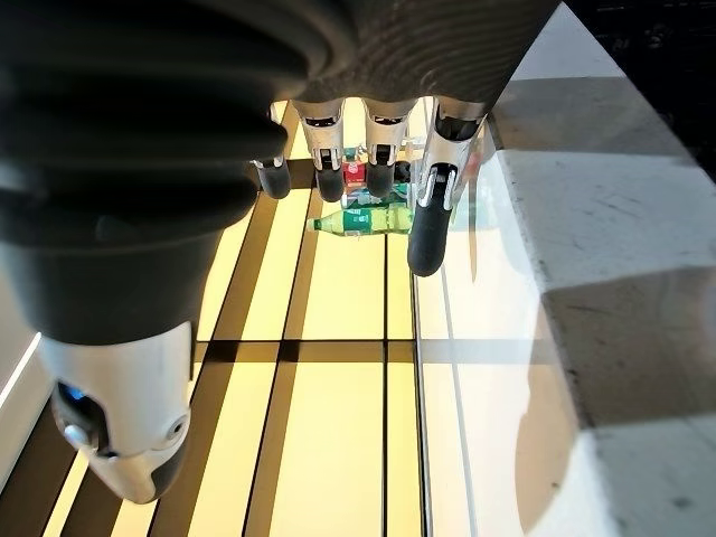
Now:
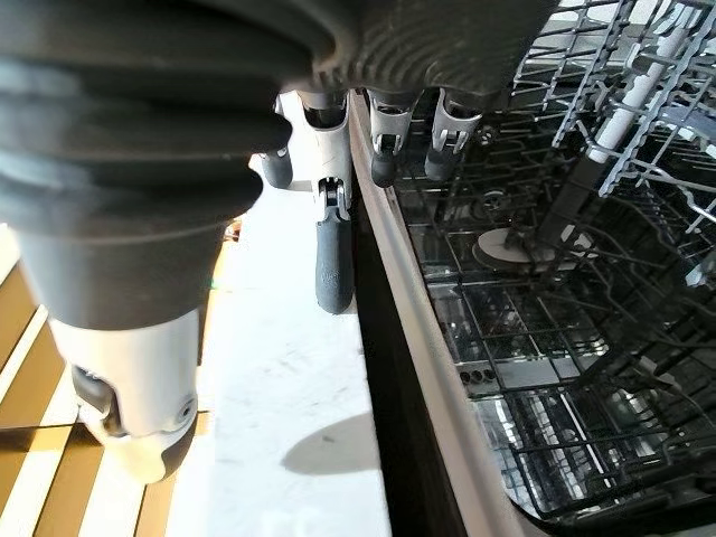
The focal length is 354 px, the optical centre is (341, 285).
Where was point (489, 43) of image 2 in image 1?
on the gripper
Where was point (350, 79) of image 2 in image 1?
on the gripper
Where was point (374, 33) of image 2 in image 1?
on the gripper
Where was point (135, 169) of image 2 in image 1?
on the gripper
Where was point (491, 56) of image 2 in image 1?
on the gripper
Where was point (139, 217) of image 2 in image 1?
on the gripper
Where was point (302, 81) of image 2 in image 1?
on the gripper
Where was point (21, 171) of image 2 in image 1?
moved
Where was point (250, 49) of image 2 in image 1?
on the gripper
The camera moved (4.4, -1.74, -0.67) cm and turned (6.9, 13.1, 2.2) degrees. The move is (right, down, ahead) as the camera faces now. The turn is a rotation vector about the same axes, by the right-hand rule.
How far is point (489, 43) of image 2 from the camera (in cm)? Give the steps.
In image 1: it moves with the camera, so can't triangulate
Depth ≈ 6.9 cm
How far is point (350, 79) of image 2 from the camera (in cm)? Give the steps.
In image 1: it moves with the camera, so can't triangulate
Depth ≈ 7.0 cm
